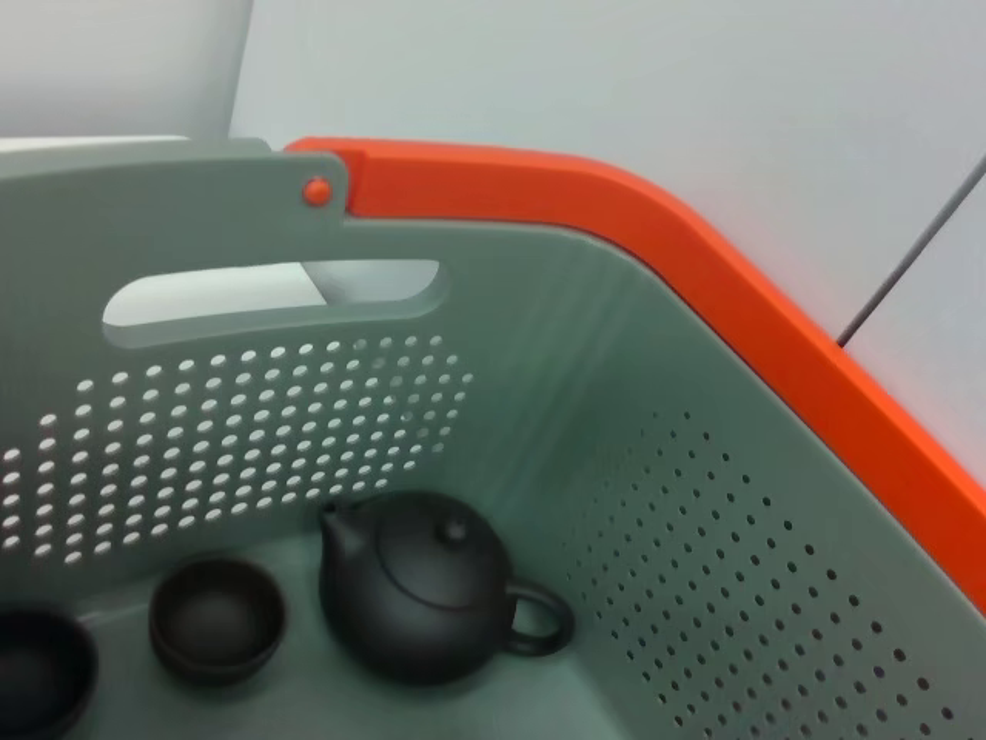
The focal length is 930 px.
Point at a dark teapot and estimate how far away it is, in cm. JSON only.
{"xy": [419, 589], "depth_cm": 34.9}
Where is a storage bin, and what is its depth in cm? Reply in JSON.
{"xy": [758, 538], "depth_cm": 32.0}
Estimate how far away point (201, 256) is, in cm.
26.6
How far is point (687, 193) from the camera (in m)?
0.347
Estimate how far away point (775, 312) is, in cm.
30.4
